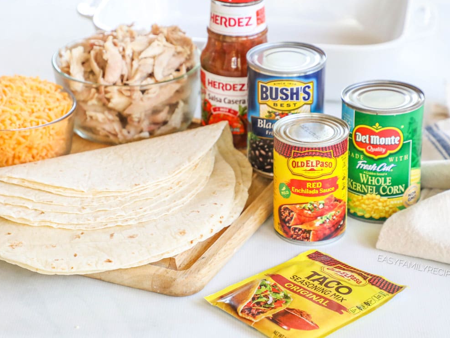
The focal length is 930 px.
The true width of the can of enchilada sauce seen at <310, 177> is 6.5 cm.
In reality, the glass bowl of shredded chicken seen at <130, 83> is 14.9 cm wide.
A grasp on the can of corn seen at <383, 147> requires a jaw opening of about 6.6 cm.
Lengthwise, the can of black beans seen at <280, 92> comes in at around 12.8 cm.
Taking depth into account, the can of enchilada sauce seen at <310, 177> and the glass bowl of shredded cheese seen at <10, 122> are 30.0 cm apart.
